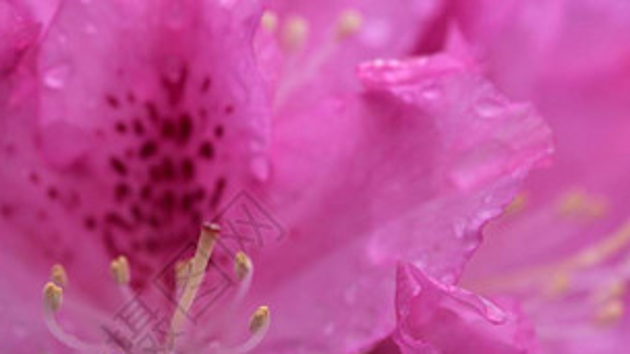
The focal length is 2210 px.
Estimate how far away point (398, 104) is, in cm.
18.3
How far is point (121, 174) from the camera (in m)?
0.194
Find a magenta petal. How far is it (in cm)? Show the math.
Position in the image: (388, 193)
Edges: (272, 330), (485, 81)
Size in pixels = √((485 − 272)² + (330 − 81)²) = 328 px
Real size ≈ 2.8 cm
Depth = focal length × real size ÷ size in pixels = 2210 × 2.8 ÷ 328 = 18.9 cm
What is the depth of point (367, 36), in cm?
20.9
